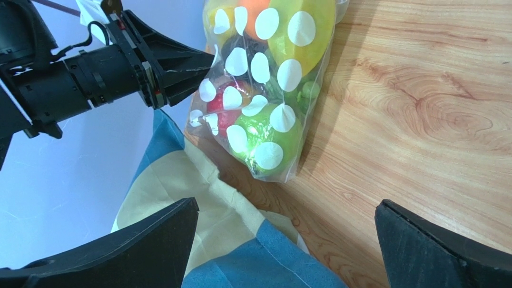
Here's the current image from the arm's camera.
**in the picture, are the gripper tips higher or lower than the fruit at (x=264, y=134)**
lower

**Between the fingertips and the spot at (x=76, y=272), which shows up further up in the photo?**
the fingertips

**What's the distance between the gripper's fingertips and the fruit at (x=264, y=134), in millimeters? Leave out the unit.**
189

